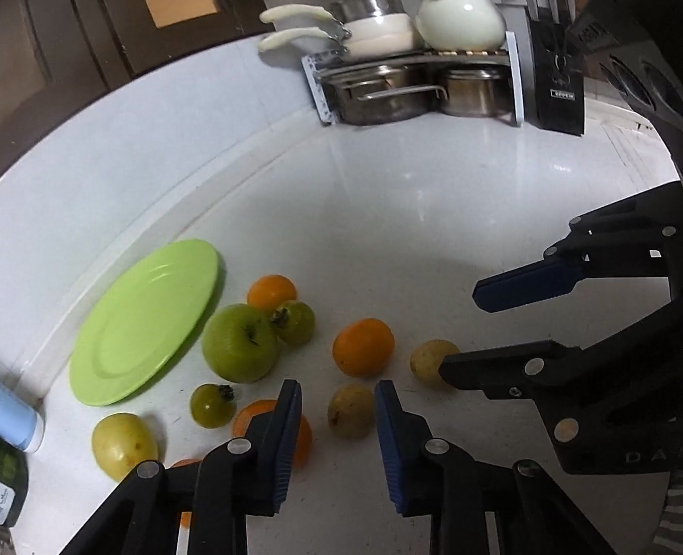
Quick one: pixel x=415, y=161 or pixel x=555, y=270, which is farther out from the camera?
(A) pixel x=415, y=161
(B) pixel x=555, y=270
(A)
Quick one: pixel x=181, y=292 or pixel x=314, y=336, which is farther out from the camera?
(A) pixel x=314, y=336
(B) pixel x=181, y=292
(B)
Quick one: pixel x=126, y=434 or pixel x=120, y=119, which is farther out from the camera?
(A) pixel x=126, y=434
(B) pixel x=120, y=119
(B)
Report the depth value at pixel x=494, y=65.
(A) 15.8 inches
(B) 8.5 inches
(A)
